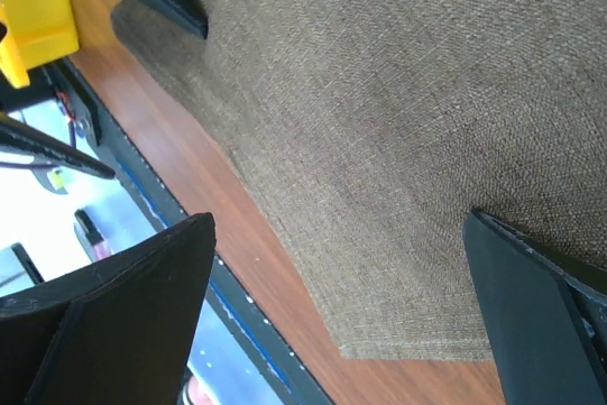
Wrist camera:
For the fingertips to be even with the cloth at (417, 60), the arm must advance 31 mm.
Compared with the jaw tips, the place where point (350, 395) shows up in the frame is lower.
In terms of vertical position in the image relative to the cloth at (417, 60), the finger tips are further down.
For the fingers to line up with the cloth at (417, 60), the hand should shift 24 mm to the right.
